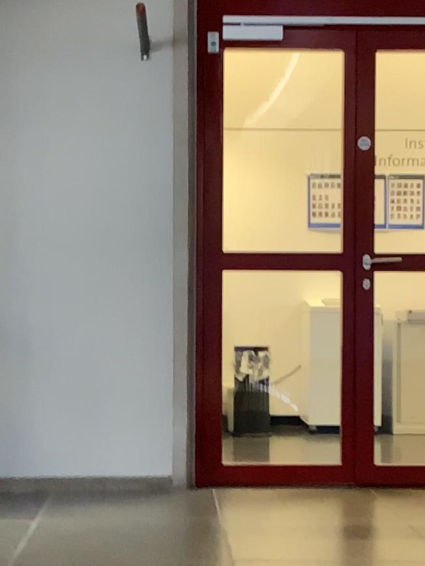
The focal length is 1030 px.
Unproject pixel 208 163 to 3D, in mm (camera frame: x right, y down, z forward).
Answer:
(-15, -552, 4796)

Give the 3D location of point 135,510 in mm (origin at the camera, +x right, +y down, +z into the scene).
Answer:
(-317, 939, 4257)

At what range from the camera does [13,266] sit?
471 centimetres

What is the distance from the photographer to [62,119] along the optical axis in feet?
15.5

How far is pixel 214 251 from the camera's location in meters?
4.82

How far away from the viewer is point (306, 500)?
14.8 feet

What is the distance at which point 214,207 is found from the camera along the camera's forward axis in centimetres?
482

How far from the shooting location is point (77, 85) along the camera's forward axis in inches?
187

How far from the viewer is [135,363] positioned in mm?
4721

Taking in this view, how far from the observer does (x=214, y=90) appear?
483cm

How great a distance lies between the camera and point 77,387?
4703 millimetres

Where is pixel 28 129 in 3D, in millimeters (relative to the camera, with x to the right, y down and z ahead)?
(-840, -701, 4732)
